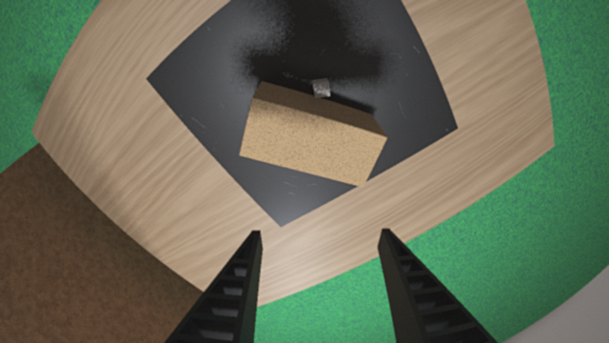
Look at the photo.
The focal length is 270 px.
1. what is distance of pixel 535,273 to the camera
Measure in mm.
About 1699 mm from the camera.
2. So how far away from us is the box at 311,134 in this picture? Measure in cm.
It's about 26.9 cm away.
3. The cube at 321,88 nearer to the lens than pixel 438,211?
yes
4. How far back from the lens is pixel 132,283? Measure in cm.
It's roughly 48.0 cm from the lens.
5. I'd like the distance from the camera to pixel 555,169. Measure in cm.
Looks like 111.2 cm.
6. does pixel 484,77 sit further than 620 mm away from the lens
no
